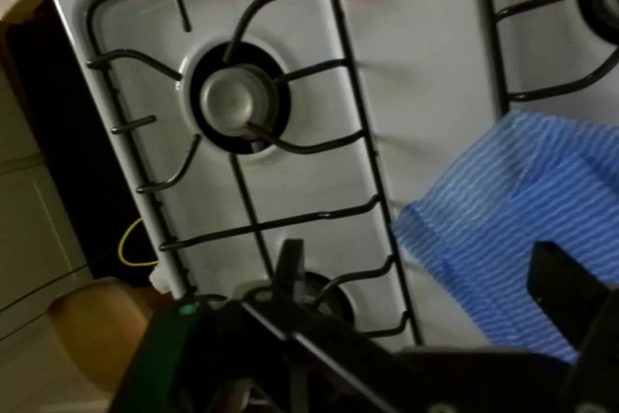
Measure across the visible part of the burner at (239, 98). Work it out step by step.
Real size ≈ 9.6 cm
Endpoints: (190, 100), (289, 96)
Size in the image = sqrt((289 - 190)^2 + (100 - 96)^2) = 99 px
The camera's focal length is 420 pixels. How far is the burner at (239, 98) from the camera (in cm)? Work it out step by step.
Depth = focal length * real size / size in the image = 420 * 9.6 / 99 = 40.7 cm
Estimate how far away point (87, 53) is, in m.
0.38
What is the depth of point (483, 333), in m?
0.37
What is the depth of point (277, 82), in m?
0.37
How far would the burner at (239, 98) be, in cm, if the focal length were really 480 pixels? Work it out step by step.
Depth = focal length * real size / size in the image = 480 * 9.6 / 99 = 46.5 cm
